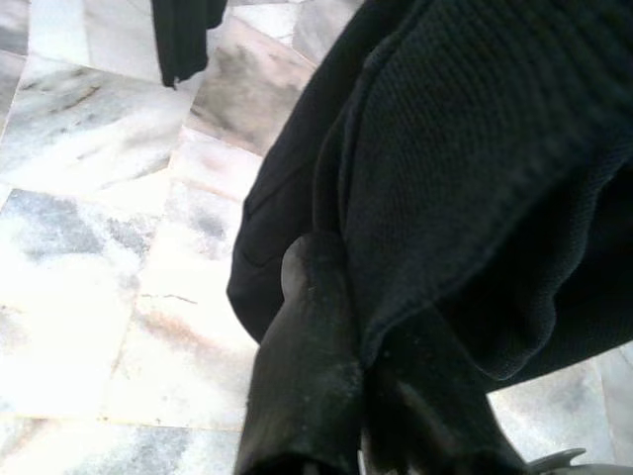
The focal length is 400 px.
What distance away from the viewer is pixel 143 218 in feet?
2.28

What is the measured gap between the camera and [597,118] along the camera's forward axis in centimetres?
6.1

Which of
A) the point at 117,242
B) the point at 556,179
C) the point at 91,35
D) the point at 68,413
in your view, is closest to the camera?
the point at 556,179

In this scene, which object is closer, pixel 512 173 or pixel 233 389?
pixel 512 173

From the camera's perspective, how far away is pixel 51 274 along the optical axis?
24.74 inches

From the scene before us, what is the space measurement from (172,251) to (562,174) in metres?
0.68

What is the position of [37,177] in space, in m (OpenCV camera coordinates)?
(-0.480, -0.106, 0.679)

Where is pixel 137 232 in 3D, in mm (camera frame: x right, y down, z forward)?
(-307, -12, 683)

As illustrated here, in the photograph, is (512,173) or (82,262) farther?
(82,262)

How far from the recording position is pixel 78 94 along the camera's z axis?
2.488 ft

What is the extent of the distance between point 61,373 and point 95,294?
0.403 ft

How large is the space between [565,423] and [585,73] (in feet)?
2.83

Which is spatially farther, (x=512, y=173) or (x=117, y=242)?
(x=117, y=242)

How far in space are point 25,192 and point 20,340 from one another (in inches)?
9.76

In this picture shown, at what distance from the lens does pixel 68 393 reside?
1.890 feet

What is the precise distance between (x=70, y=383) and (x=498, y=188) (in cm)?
68.2

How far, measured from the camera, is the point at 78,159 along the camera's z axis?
708 mm

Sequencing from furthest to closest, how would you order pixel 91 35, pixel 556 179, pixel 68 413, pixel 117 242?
1. pixel 91 35
2. pixel 117 242
3. pixel 68 413
4. pixel 556 179

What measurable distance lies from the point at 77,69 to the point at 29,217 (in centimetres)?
32.4

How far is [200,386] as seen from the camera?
60.9 centimetres

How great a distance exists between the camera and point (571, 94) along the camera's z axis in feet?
0.21

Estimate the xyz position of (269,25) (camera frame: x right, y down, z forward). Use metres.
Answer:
(-0.110, -0.510, 0.942)

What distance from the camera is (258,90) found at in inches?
33.82
